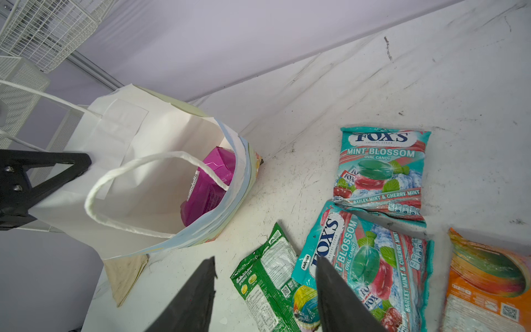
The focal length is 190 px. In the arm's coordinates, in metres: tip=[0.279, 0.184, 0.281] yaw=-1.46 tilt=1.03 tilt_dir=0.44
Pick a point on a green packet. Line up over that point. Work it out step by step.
Green packet: pixel (281, 301)
Going straight down, the gripper lands at: (340, 268)
Gap right in the picture ≈ -0.090 m
Gap up in the picture ≈ -0.043 m
Picture right, in the arm's axes = (cos(yaw), sin(yaw)) = (cos(-1.46), sin(-1.46)) = (0.111, -0.994)
Picture up, in the arm's axes = (-sin(yaw), cos(yaw)) = (0.994, 0.111)
Move = gap right × picture right + gap up × picture up = -0.090 × (0.111, -0.994) + (-0.043) × (0.994, 0.111) = (-0.053, 0.085) m
Target = tip + move = (0.279, 0.184) + (-0.053, 0.085) = (0.226, 0.269) m
Distance to move = √((-0.053)² + 0.085²) = 0.100 m
Lined up already (within 0.02 m)? 0.100 ≥ 0.02, so no
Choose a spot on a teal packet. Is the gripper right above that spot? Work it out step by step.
Teal packet: pixel (380, 259)
Going straight down, the gripper lands at: (340, 268)
Gap right in the picture ≈ 0.060 m
Gap up in the picture ≈ 0.010 m
Picture right, in the arm's axes = (cos(yaw), sin(yaw)) = (cos(-1.46), sin(-1.46)) = (0.111, -0.994)
Picture up, in the arm's axes = (-sin(yaw), cos(yaw)) = (0.994, 0.111)
Move = gap right × picture right + gap up × picture up = 0.060 × (0.111, -0.994) + 0.010 × (0.994, 0.111) = (0.017, -0.059) m
Target = tip + move = (0.279, 0.184) + (0.017, -0.059) = (0.296, 0.125) m
Distance to move = √(0.017² + (-0.059)²) = 0.061 m
Lined up (within 0.02 m)? 0.061 ≥ 0.02, so no
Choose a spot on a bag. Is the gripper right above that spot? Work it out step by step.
Bag: pixel (137, 123)
Going straight down, the gripper lands at: (340, 268)
Gap right in the picture ≈ -0.206 m
Gap up in the picture ≈ 0.166 m
Picture right, in the arm's axes = (cos(yaw), sin(yaw)) = (cos(-1.46), sin(-1.46)) = (0.111, -0.994)
Picture up, in the arm's axes = (-sin(yaw), cos(yaw)) = (0.994, 0.111)
Move = gap right × picture right + gap up × picture up = -0.206 × (0.111, -0.994) + 0.166 × (0.994, 0.111) = (0.142, 0.223) m
Target = tip + move = (0.279, 0.184) + (0.142, 0.223) = (0.421, 0.407) m
Distance to move = √(0.142² + 0.223²) = 0.264 m
Lined up (within 0.02 m)? 0.264 ≥ 0.02, so no
